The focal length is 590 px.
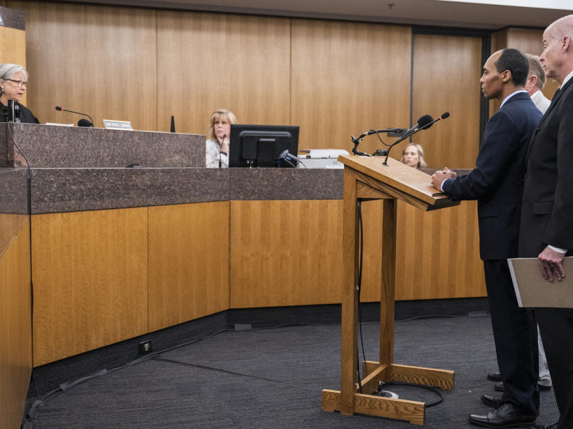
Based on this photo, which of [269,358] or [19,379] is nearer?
[19,379]

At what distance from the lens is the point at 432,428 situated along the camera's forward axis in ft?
7.97

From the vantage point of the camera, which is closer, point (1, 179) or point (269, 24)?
point (1, 179)

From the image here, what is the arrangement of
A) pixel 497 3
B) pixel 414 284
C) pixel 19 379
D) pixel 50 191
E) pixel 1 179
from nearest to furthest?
pixel 1 179, pixel 19 379, pixel 50 191, pixel 414 284, pixel 497 3

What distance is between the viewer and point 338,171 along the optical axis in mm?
4095

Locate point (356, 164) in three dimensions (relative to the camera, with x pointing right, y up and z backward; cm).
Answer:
(29, 21, -243)

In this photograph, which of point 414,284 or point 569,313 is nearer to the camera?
point 569,313

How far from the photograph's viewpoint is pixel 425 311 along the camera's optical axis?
4384 millimetres

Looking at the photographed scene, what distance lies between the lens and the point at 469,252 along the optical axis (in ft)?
14.4

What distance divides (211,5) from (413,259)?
3.88m

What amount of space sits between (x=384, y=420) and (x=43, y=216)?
1793 mm

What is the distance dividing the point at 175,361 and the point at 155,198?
0.92 metres

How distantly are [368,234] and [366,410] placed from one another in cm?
179

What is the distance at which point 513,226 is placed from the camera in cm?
242

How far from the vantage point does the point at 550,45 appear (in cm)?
212

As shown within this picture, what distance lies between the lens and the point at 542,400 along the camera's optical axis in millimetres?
2769

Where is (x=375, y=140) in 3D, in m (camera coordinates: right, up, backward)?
(1.08, 0.91, -7.19)

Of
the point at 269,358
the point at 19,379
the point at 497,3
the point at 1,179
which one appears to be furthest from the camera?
the point at 497,3

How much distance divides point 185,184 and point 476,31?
5341mm

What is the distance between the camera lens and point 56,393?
110 inches

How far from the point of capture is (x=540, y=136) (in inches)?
84.4

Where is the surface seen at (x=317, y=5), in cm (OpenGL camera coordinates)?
(35, 230, -649)

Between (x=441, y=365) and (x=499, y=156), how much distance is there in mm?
1404
